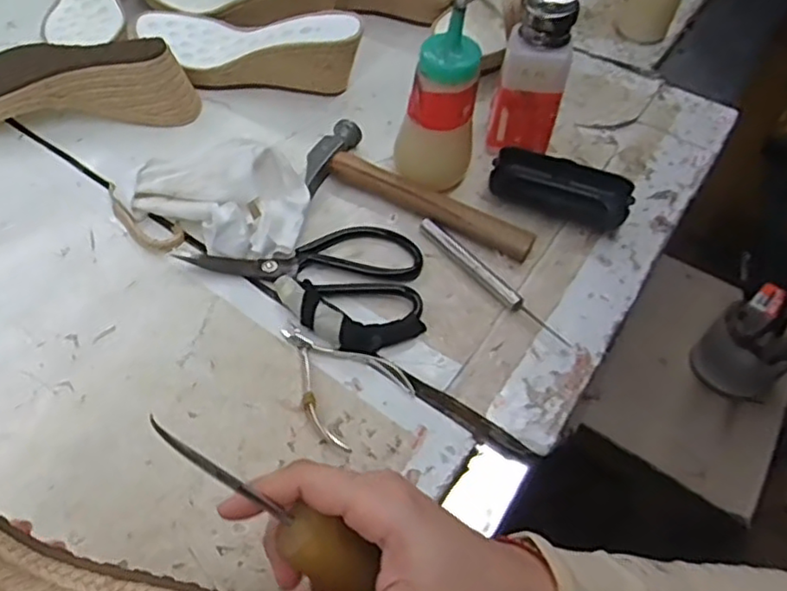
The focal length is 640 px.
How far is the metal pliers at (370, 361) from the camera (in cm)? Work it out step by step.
Edge pixels: (281, 330), (415, 394)
Actual span across the view ≈ 10.4 cm
Span in pixels = √((415 − 281)² + (394 − 330)²) = 148 px
Distance = focal length × actual span ÷ span in pixels = 640 × 10.4 ÷ 148 = 45.0 cm
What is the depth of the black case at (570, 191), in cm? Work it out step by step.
Edge pixels: (492, 168), (629, 210)
Actual span across the view ≈ 12.2 cm
Span in pixels = √((629 − 492)² + (210 − 168)²) = 143 px
Distance = focal length × actual span ÷ span in pixels = 640 × 12.2 ÷ 143 = 54.6 cm
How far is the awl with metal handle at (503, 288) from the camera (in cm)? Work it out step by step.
Edge pixels: (421, 221), (567, 349)
Actual span across the view ≈ 15.0 cm
Span in pixels = √((567 − 421)² + (349 − 221)²) = 194 px
Distance = focal length × actual span ÷ span in pixels = 640 × 15.0 ÷ 194 = 49.5 cm
